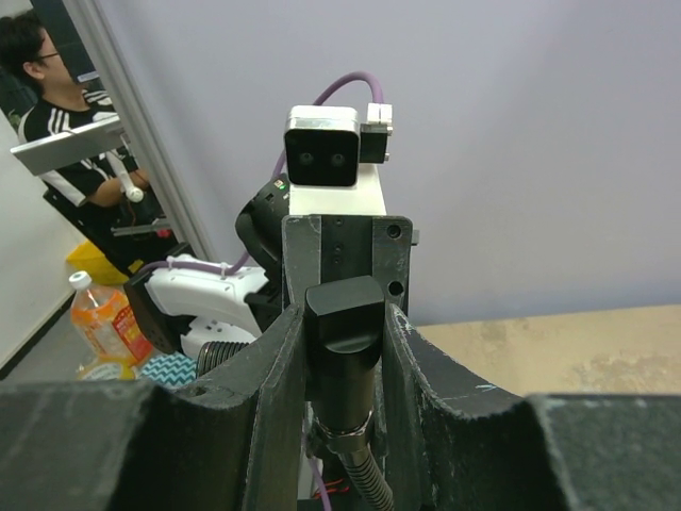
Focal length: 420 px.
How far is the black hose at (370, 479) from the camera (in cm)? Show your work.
True span ≈ 1.1 cm
Edge pixels: (357, 487), (381, 474)
Span in the image = √((381 − 357)² + (487 − 474)²) = 27 px
Depth = focal length × true span ÷ span in the image = 420 × 1.1 ÷ 27 = 17.1 cm
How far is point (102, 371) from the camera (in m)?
0.75
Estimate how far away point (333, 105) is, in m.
0.59
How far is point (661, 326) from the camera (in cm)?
65.8
